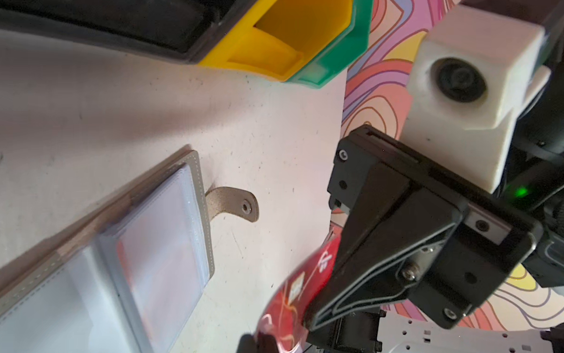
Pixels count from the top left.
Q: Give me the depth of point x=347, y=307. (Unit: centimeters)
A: 15.2 centimeters
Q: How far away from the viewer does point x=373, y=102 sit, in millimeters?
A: 745 millimeters
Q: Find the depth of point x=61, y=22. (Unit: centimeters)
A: 8.3 centimeters
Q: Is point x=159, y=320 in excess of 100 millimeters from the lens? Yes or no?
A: Yes
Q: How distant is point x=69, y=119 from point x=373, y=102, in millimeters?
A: 702 millimeters
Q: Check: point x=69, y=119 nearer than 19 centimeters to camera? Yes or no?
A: Yes
